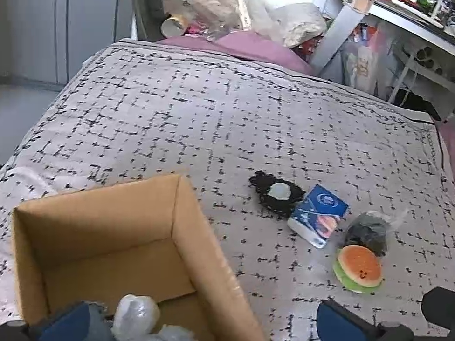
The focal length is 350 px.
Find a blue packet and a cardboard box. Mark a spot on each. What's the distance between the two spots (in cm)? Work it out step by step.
Blue packet: at (315, 217), depth ≈ 38.8 cm
Cardboard box: at (106, 244), depth ≈ 32.9 cm
Gap in the image plane ≈ 22.6 cm
Depth gap = 38.8 - 32.9 = 5.9 cm
Straight-line distance = √(gap in the image plane² + depth gap²) = √(22.6² + 5.9²) = 23.4 cm
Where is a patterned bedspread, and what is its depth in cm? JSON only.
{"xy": [142, 110], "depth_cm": 52.0}
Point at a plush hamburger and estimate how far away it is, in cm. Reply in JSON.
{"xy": [357, 269], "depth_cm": 34.1}
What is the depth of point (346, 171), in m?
0.489
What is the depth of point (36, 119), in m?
1.205
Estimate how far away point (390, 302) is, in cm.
35.3
